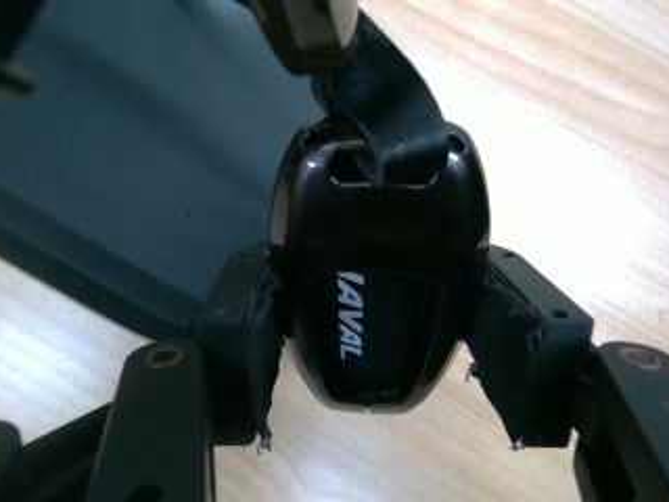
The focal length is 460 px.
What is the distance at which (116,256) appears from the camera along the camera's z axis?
0.21m

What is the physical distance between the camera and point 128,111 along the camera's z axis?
0.691 feet

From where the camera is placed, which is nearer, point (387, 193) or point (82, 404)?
point (387, 193)

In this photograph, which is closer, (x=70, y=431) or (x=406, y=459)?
(x=70, y=431)

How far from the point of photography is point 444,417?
221mm

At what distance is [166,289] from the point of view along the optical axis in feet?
0.71

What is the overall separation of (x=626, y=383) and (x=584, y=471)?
0.053 ft

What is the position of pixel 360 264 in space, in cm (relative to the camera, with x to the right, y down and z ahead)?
(0.5, 0.3, 8.6)

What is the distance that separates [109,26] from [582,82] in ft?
0.73

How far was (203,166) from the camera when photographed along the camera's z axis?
21.2 cm

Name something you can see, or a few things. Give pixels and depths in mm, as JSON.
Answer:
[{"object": "black key fob", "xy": [379, 272], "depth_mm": 86}]

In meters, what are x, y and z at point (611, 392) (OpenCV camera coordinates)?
(0.038, 0.019, 0.062)

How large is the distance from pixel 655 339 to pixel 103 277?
26.8cm

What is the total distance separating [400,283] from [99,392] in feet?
0.64

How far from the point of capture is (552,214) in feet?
0.71

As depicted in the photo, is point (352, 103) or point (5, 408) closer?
point (352, 103)

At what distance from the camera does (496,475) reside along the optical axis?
22.3cm

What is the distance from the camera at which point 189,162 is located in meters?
0.21
